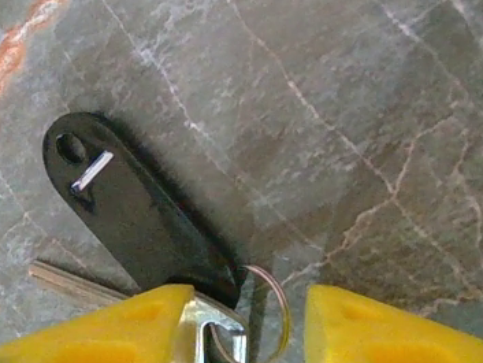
From where the picture was taken, the black tag at column 136, row 202 is about 3.9 inches away.
In the plane perpendicular to the gripper's axis, the tool must move to align with the black tag at column 136, row 202 by 0.8 inches to the left and 0.5 inches up.
In tool coordinates, the vertical delta from the gripper's pointing axis to the keys at column 218, row 345 is 0.5 inches down.
The keys at column 218, row 345 sit 4.0 inches from the camera.
